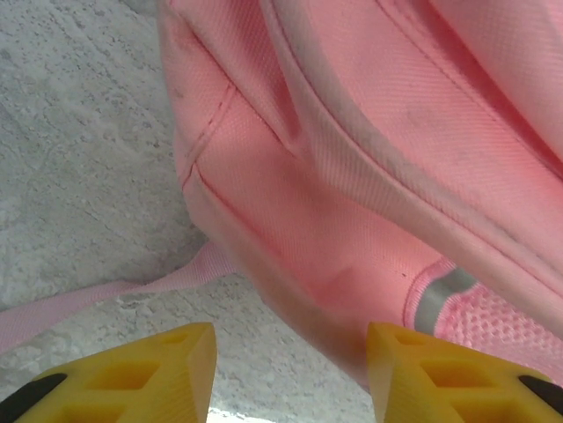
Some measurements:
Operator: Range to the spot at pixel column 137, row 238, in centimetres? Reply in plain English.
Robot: The depth of the spot at pixel column 137, row 238 is 15.5 centimetres.
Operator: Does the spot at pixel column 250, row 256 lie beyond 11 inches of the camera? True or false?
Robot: False.
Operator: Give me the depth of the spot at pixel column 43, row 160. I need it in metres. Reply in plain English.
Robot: The camera sees the spot at pixel column 43, row 160 at a depth of 0.147 metres.
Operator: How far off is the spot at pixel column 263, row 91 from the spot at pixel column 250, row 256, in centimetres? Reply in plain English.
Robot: The distance of the spot at pixel column 250, row 256 from the spot at pixel column 263, row 91 is about 5.1 centimetres.
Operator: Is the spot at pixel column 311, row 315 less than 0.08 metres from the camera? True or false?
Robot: False.
